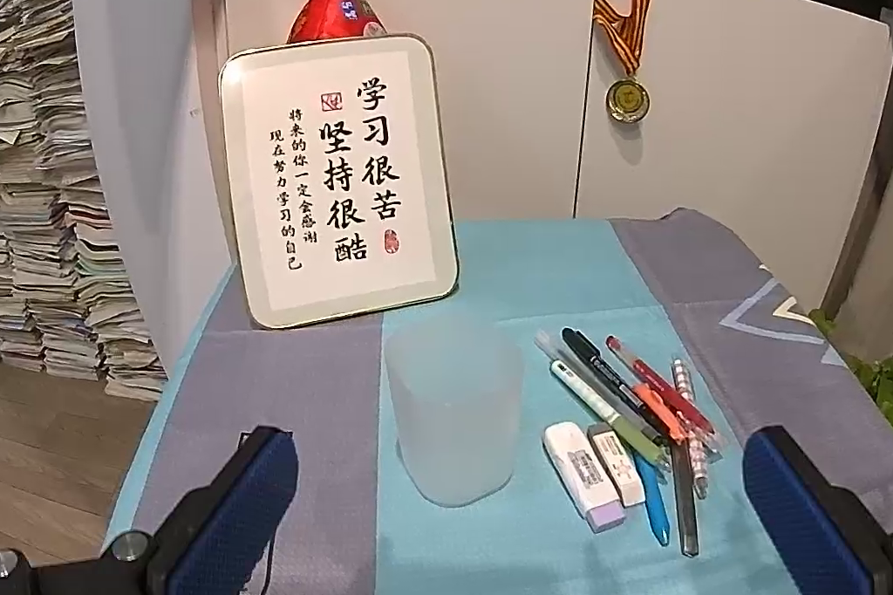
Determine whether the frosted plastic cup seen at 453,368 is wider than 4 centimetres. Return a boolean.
True
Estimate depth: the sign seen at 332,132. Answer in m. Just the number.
0.426
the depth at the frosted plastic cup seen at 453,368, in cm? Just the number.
30.5
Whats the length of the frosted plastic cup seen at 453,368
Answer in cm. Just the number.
11.3
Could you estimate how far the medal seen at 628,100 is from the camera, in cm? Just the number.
72.3
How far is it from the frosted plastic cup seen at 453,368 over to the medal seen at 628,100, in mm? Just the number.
550
